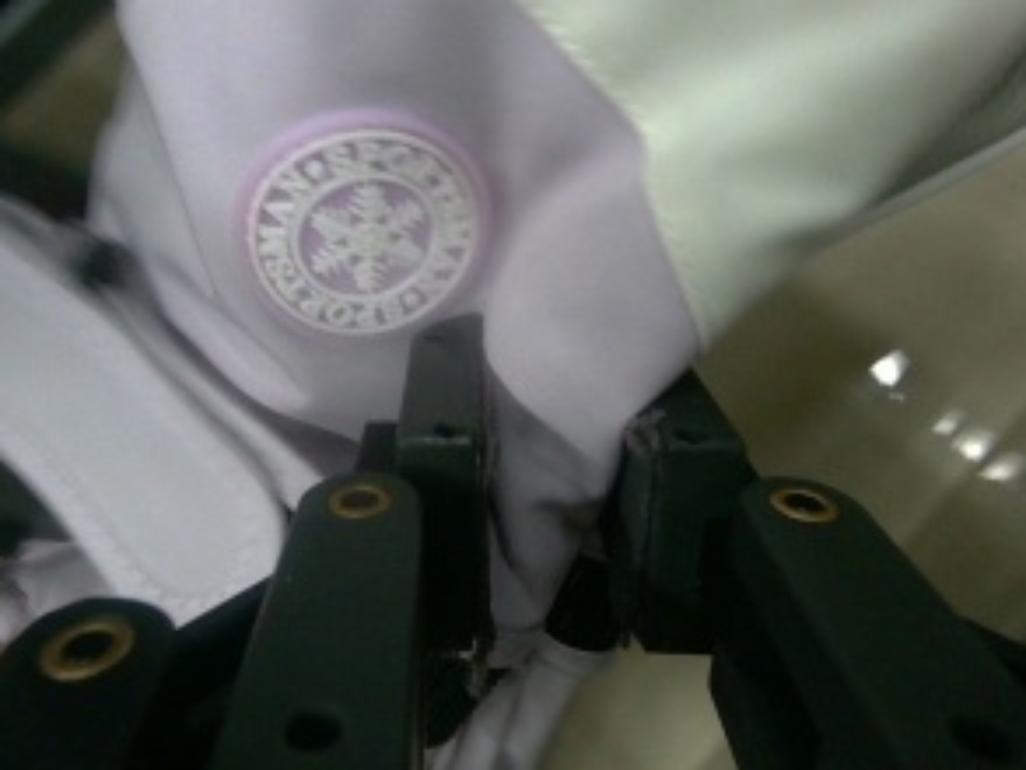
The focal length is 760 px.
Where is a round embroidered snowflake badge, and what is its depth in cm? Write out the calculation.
Pixel: (365, 208)
Endpoints: (246, 231), (477, 231)
Apparent size = 477 - 246 = 231 px
Actual size ≈ 2.6 cm
Depth = focal length × actual size / apparent size = 760 × 2.6 / 231 = 8.6 cm
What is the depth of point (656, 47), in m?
0.073
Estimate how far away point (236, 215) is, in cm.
8.4
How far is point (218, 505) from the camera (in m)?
0.086
